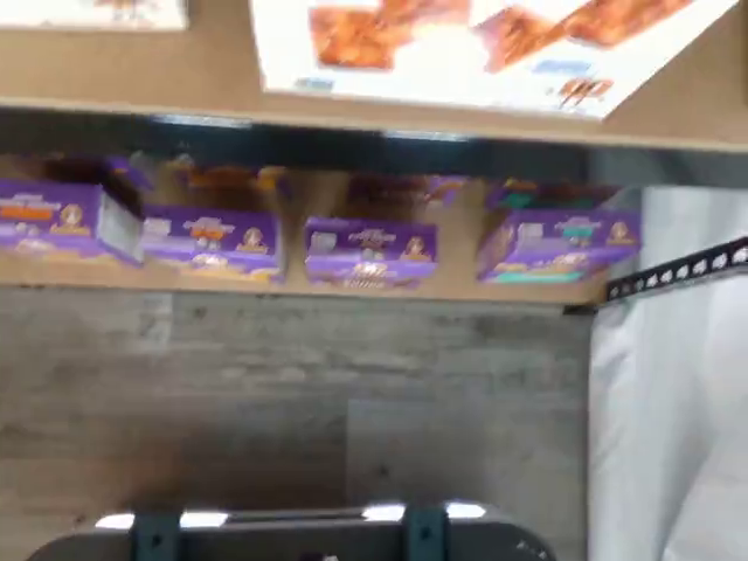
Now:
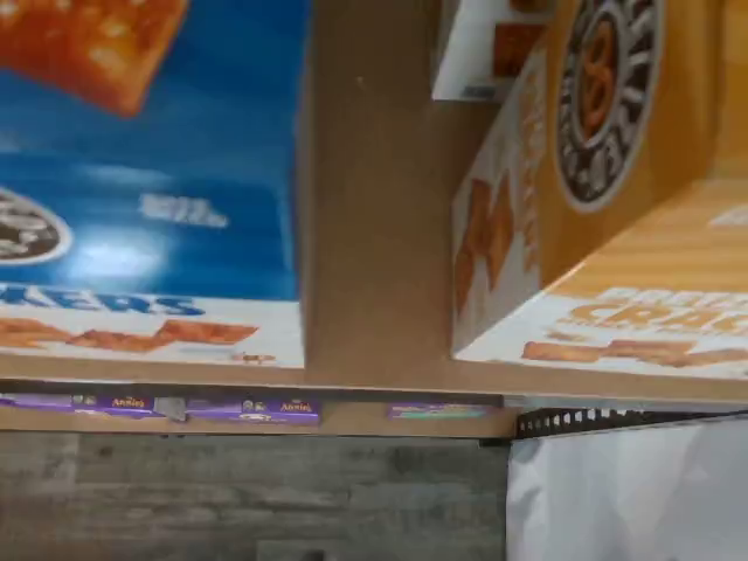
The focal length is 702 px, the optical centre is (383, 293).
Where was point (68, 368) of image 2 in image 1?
[372, 113]
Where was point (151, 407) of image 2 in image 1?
[273, 251]
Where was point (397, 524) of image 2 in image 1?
[482, 386]
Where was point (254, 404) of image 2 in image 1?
[373, 253]
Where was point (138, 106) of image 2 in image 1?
out of view
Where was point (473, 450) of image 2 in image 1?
[556, 319]
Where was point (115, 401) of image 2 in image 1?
[238, 246]
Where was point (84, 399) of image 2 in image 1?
[209, 242]
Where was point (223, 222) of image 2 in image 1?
out of view
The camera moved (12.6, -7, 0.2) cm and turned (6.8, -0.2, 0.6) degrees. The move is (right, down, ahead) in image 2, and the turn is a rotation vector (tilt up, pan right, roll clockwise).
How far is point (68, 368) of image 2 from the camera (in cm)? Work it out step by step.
Match in image 1: (372, 113)
Lens distortion: small
Corrected for the turn = (372, 113) rotated by (-6.8, 0.2, -0.6) degrees = (373, 200)
Disparity in x = 373 - 68 = 305 px
Pixels from centre = 373 - 383 = -10 px
Depth = (focal length * move right - pixels from centre * move ahead) / disparity = (702 * 12.6 - (-10) * 0.2) / 305 = (8845.2 - (-2)) / 305 = 8847.2 / 305 = 29.0 cm
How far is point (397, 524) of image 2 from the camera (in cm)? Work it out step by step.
Match in image 1: (482, 386)
Lens distortion: small
Corrected for the turn = (482, 386) rotated by (-6.8, 0.2, -0.6) degrees = (488, 472)
Disparity in x = 488 - 397 = 91 px
Pixels from centre = 488 - 383 = 105 px
Depth = (focal length * move right - pixels from centre * move ahead) / disparity = (702 * 12.6 - 105 * 0.2) / 91 = (8845.2 - 21) / 91 = 8824.2 / 91 = 97.0 cm
